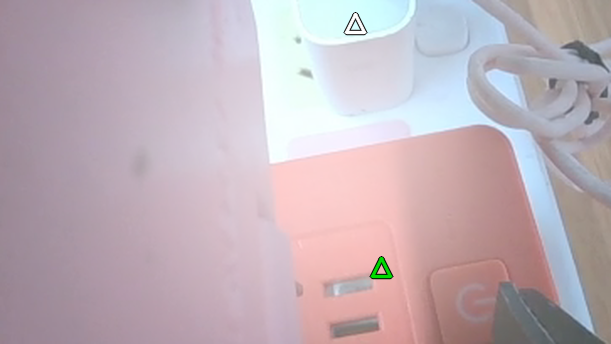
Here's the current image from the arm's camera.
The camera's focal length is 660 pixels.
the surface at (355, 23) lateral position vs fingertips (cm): right by 0.6
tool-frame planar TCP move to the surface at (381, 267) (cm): right by 0.8; up by 0.2
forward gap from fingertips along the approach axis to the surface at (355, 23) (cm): 6.8
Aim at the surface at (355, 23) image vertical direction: up
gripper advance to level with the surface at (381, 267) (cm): 1.1
